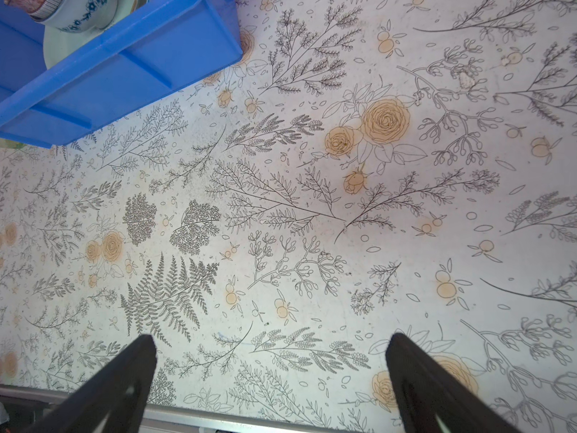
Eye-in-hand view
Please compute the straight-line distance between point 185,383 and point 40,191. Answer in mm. 384 mm
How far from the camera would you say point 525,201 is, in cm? 19.0 cm
